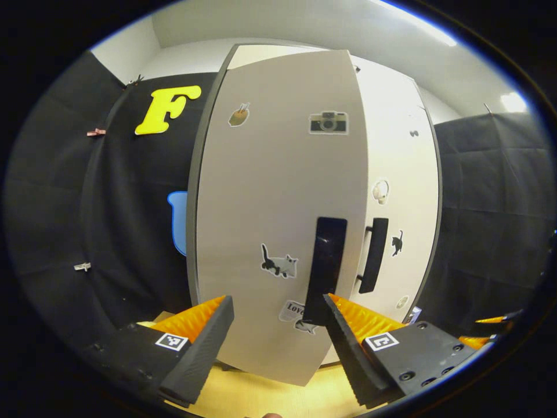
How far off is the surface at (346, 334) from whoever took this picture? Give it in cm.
I'd say 7.6 cm.
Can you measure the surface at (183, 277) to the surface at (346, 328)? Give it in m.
roughly 0.771 m
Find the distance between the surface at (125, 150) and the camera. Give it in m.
I'd estimate 0.584 m.
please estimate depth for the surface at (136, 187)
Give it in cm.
Roughly 60.8 cm.
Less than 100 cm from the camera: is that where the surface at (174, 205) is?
Yes
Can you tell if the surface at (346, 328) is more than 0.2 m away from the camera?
No
